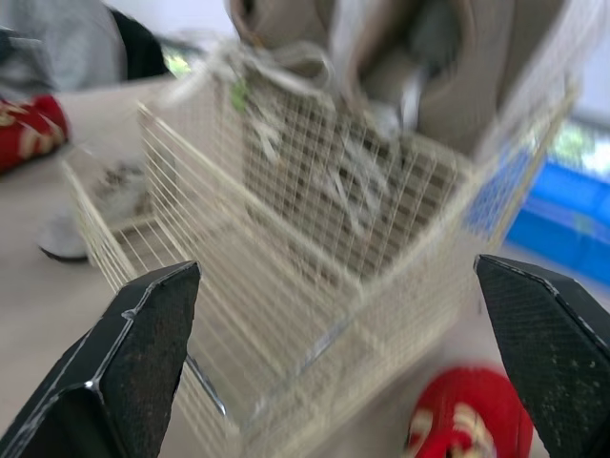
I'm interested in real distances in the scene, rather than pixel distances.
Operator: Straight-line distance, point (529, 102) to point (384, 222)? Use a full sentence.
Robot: The vector from point (529, 102) to point (384, 222) has a length of 100 mm.
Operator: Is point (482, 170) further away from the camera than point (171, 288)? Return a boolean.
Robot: True
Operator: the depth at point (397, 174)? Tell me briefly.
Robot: The distance from the camera to point (397, 174) is 211 mm.
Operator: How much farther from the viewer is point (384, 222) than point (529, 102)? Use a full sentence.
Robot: The camera's distance to point (384, 222) is greater than its distance to point (529, 102) by 53 mm.
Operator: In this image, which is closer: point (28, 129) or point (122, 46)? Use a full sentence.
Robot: Between point (122, 46) and point (28, 129), the nearer to the camera turns out to be point (28, 129).
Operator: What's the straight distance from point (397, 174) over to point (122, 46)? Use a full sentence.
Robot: The real-world distance between point (397, 174) and point (122, 46) is approximately 858 mm.
